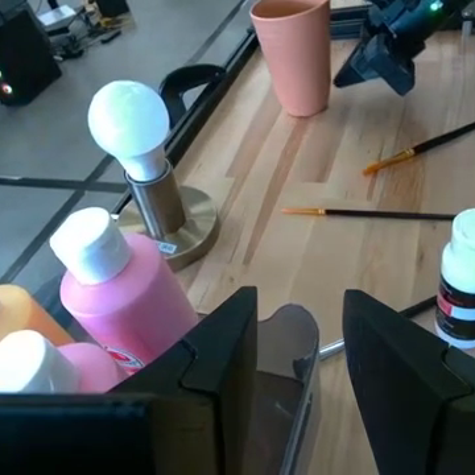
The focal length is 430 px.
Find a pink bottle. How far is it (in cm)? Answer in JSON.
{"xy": [122, 294], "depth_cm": 18.4}
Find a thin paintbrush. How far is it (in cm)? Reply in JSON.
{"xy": [450, 136], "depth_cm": 42.3}
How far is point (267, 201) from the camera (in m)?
0.42
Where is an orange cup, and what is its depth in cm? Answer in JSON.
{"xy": [289, 20], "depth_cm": 42.2}
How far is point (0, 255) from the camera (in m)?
1.88
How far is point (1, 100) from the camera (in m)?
3.06
